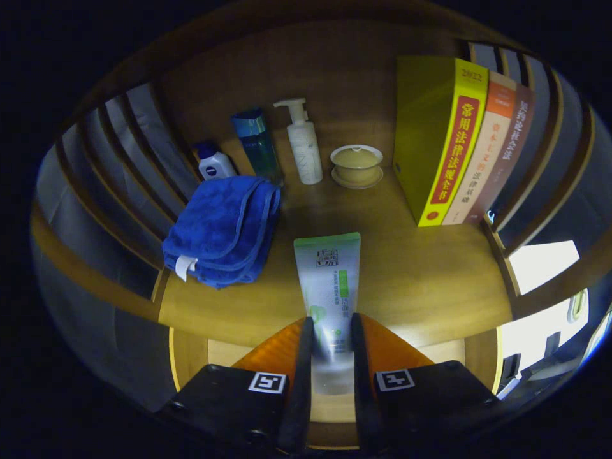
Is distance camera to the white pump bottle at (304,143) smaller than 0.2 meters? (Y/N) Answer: N
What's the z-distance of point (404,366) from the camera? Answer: around 0.063 meters
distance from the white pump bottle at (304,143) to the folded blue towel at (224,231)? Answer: around 0.197 meters
